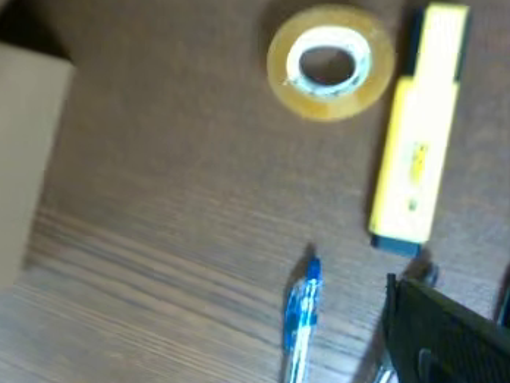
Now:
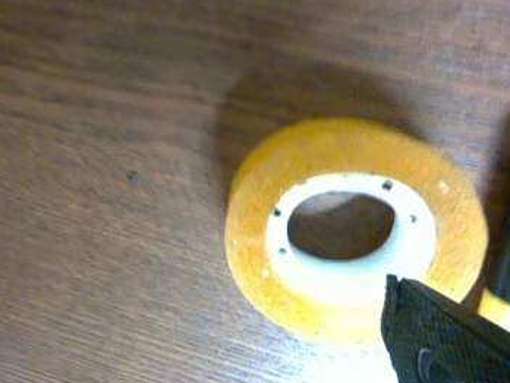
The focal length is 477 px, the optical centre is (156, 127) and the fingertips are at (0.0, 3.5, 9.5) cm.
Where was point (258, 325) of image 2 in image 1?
[280, 114]
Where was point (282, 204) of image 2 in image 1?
[295, 47]
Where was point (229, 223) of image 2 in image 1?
[268, 60]
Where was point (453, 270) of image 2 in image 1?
[379, 78]
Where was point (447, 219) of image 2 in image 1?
[376, 48]
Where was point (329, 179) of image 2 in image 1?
[318, 26]
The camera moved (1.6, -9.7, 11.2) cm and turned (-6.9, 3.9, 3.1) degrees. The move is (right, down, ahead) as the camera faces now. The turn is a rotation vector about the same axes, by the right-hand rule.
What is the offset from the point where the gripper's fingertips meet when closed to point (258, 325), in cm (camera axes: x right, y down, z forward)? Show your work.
Match in image 1: (280, 114)
Lens distortion: small
With the camera's turn undone = (280, 114) rotated by (6.9, -3.9, -3.1) degrees = (245, 51)
Disparity in y = 51 - 325 = -274 px
Pixels from centre = 51 - 127 = -76 px
Depth = (focal length * move down - pixels from centre * move ahead) / disparity = (477 * (-9.7) - (-76) * 11.2) / (-274) = (-4626.9 - (-851.2)) / (-274) = -3775.7 / (-274) = 13.8 cm
Right of the camera = (x - centre x) * depth / focal length = (258 - 156) * 13.8 / 477 = 3.0 cm
Down from the camera = (y - centre y) * depth / focal length = (325 - 127) * 13.8 / 477 = 5.7 cm
From the fingertips = (right, down, depth) - fingertips = (3.0, 5.7, 13.8) - (0.0, 3.5, 9.5) = (3.0, 2.2, 4.3) cm
Would the fingertips close on that exact spot? no
